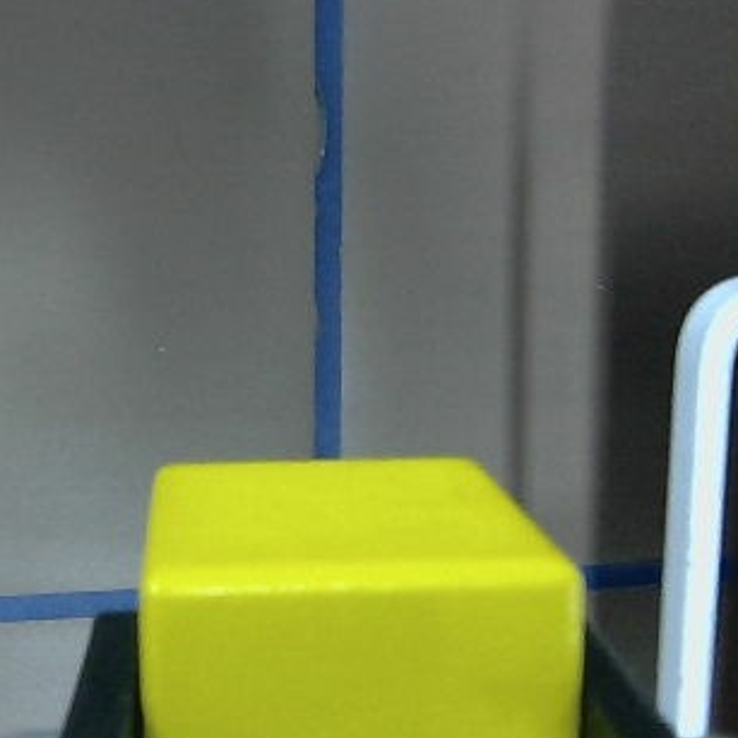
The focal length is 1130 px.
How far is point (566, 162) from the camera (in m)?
0.414
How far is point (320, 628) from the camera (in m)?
0.129
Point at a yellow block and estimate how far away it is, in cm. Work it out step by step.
Position in the image: (364, 623)
Endpoints: (143, 674), (580, 674)
Span in pixels = 580 - 143 = 437 px
Real span ≈ 5.1 cm
Distance = focal length * real span / span in pixels = 1130 * 5.1 / 437 = 13.2 cm
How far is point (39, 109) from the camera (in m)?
0.390
